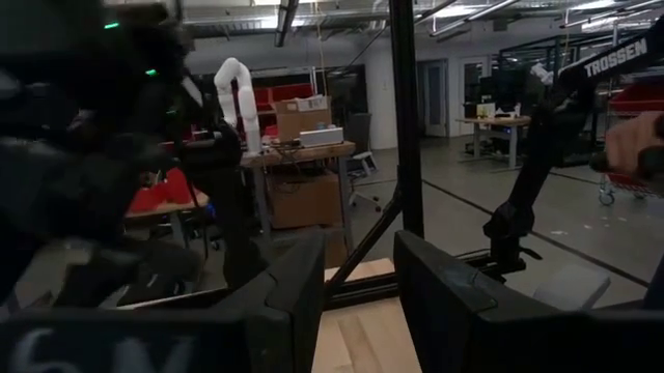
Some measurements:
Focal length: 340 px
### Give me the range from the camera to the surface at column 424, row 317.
0.08 meters

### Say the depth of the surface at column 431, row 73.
5.87 meters

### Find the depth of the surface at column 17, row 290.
2.80 meters

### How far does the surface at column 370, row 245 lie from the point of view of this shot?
0.72 meters

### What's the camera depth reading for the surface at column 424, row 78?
5.90 meters

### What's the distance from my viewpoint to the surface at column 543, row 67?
5.18 meters

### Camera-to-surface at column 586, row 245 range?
2.63 meters

